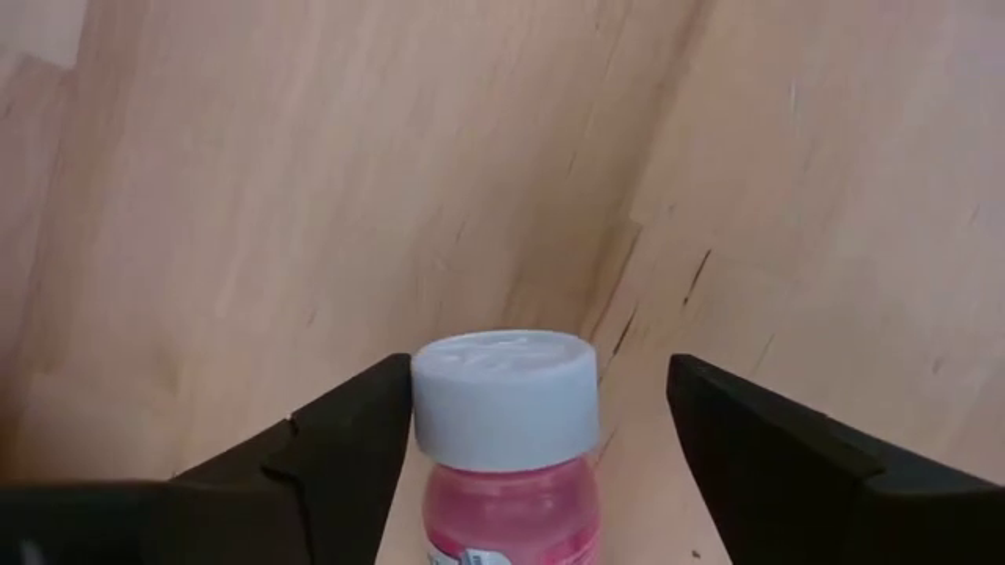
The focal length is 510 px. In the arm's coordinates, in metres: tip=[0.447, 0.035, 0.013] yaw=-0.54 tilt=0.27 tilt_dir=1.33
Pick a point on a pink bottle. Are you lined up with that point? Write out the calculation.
Pink bottle: at (506, 455)
Where the gripper would land: (547, 373)
Gap right in the picture ~ -0.007 m
Gap up in the picture ~ -0.008 m
Picture right, in the arm's axes = (cos(yaw), sin(yaw)) = (cos(-0.54), sin(-0.54)) = (0.858, -0.514)
Picture up, in the arm's axes = (-sin(yaw), cos(yaw)) = (0.514, 0.858)
Move = gap right * picture right + gap up * picture up = -0.007 * (0.858, -0.514) + (-0.008) * (0.514, 0.858) = (-0.010, -0.003) m
New position = tip + move = (0.447, 0.035) + (-0.010, -0.003) = (0.437, 0.032) m
Length of the move = sqrt((-0.010)**2 + (-0.003)**2) = 0.010 m
Lined up (within 0.02 m)? 0.010 < 0.02, so yes
